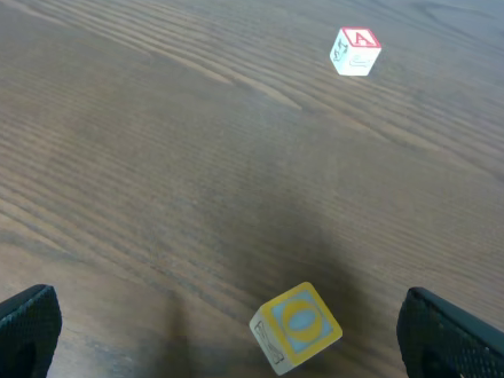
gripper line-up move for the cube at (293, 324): right by 32 mm / down by 64 mm
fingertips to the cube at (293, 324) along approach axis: 52 mm
